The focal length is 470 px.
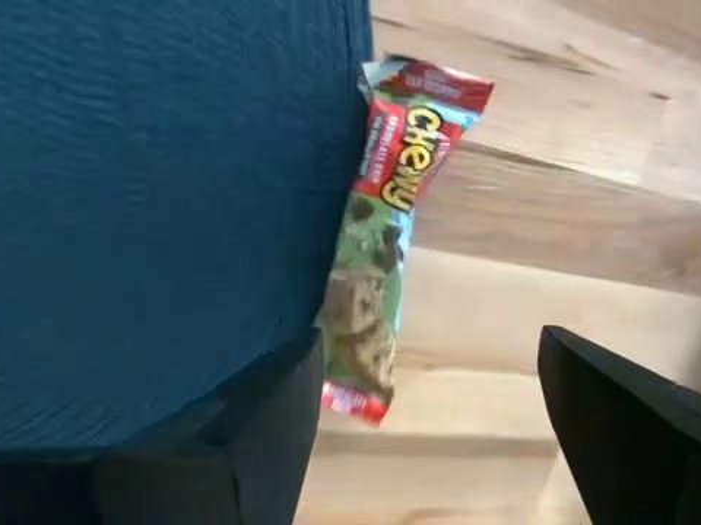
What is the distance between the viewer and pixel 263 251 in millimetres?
181

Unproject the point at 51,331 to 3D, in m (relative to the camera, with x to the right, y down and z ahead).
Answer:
(-0.105, 0.024, 0.174)

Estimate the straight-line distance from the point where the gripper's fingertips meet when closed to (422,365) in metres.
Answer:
0.11

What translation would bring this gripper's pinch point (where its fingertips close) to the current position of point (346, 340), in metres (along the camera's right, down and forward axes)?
(-0.020, 0.011, 0.068)

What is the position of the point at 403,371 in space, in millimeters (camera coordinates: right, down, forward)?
(24, 49, 213)

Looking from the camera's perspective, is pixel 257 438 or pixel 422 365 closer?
pixel 257 438

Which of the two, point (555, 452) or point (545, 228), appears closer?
point (545, 228)

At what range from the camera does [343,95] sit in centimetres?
16.9

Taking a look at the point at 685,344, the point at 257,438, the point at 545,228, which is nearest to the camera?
the point at 257,438

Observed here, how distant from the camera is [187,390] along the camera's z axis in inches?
7.57

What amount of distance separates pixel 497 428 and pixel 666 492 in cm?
18.5

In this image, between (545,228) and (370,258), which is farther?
(545,228)

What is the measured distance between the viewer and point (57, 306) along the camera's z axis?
17.2 cm

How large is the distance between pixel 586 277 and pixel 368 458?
13.5 cm

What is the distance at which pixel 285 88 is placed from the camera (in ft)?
0.54

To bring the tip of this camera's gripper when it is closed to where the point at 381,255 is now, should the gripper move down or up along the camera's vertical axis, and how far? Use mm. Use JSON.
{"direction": "up", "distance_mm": 20}

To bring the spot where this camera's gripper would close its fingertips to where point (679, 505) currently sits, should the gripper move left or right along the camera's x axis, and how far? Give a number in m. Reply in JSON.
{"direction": "right", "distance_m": 0.024}

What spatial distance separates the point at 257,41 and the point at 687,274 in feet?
0.76

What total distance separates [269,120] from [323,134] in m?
0.02

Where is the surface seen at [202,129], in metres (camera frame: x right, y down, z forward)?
(-0.050, -0.045, 0.163)

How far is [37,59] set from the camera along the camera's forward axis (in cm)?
14.8

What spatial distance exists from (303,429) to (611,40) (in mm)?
193

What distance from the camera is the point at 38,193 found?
0.16 meters

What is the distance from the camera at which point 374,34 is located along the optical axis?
165mm

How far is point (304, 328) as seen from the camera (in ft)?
0.64

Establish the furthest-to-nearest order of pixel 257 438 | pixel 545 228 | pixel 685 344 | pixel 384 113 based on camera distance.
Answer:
pixel 685 344, pixel 545 228, pixel 384 113, pixel 257 438

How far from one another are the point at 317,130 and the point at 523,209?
9.4 centimetres
